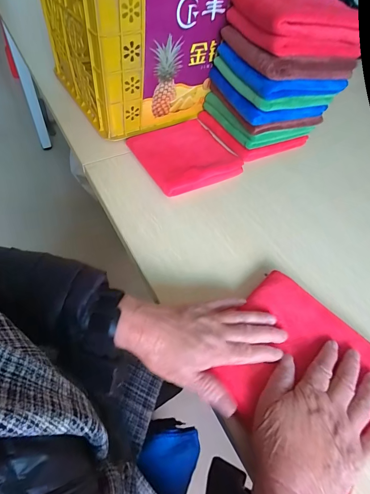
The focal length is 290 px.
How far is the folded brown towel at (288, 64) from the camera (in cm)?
51.0
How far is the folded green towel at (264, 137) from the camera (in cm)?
63.2
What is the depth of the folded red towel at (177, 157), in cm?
56.5
